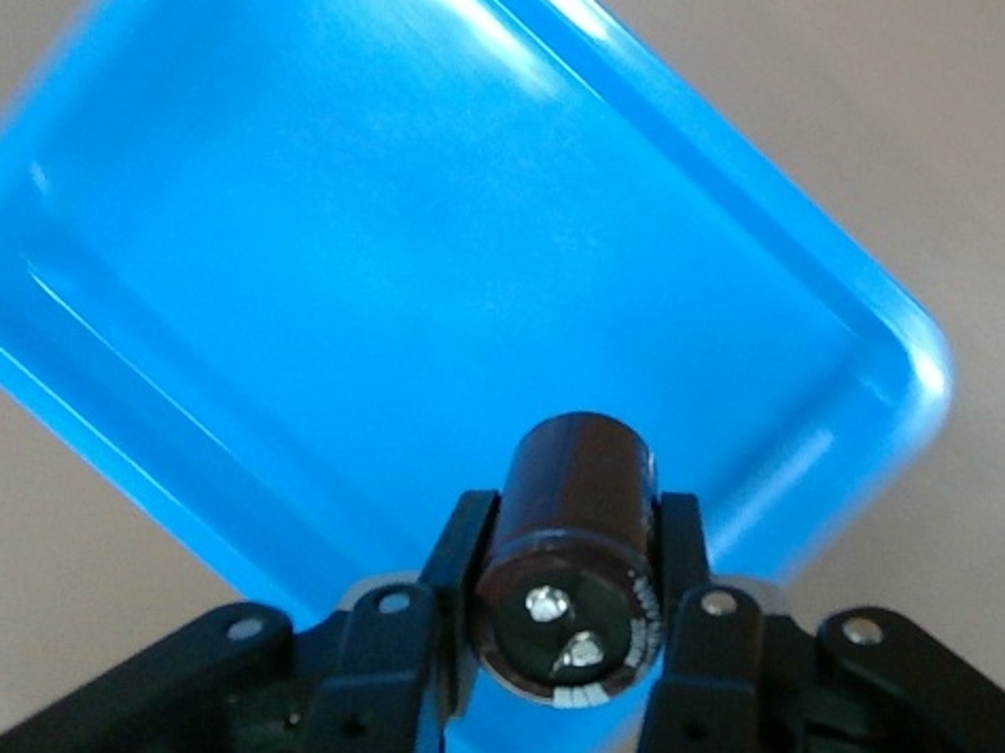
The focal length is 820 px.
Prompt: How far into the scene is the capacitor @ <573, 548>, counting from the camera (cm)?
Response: I'd estimate 12.4 centimetres.

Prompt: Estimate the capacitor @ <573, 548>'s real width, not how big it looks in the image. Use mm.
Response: Just about 26 millimetres.

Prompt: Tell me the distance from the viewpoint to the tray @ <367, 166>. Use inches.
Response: 13.0 inches or so.

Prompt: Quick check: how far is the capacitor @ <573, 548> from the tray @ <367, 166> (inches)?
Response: Close to 9.5 inches.

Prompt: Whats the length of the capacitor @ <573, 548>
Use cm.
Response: close to 5.3 centimetres

